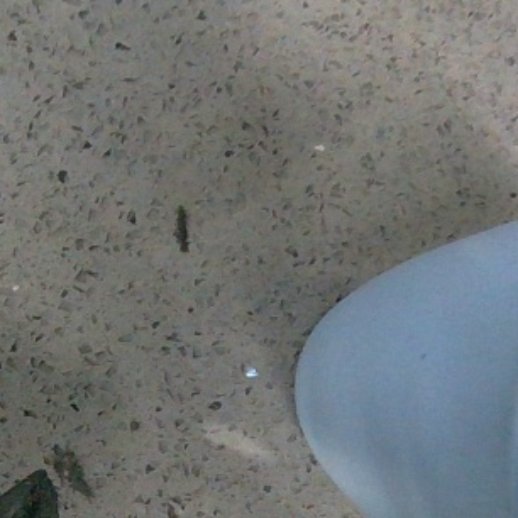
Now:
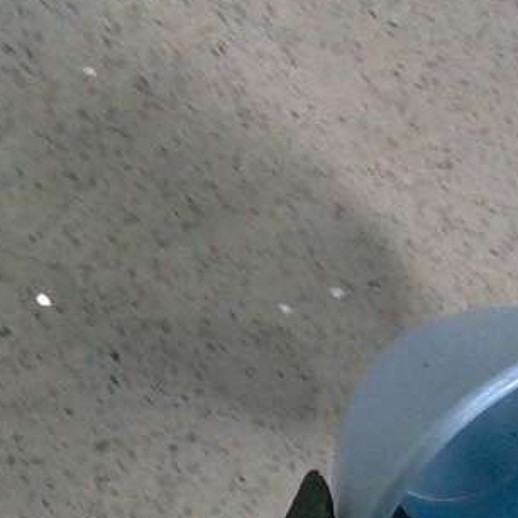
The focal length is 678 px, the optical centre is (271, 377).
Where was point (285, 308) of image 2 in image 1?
hidden
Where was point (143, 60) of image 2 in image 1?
[369, 138]
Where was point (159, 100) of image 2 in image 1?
[381, 179]
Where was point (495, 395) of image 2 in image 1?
moved
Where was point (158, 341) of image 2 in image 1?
hidden
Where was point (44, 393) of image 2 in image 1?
[245, 469]
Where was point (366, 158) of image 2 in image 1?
out of view
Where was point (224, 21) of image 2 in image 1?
[449, 100]
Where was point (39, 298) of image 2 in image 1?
[251, 374]
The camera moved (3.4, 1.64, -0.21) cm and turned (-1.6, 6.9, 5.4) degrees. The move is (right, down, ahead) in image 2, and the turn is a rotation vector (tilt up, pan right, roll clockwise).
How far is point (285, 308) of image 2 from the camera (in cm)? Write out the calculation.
Same point in image 1: hidden, so can't triangulate
Depth by eye ≈ 21.1 cm
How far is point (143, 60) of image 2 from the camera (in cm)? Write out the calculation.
Same point in image 1: (369, 138)
Lens distortion: small
With the camera's turn undone = (369, 138) rotated by (1.6, -6.9, -5.4) degrees = (264, 114)
Shift in x = 264 - 143 = 121 px
Pixels from centre = 264 - 271 = -7 px
Depth = (focal length × move right - pixels from centre × move ahead) / shift = (678 × 3.4 - (-7) × (-0.21)) / 121 = (2305.2 - 1.47) / 121 = 2303.73 / 121 = 19.0 cm
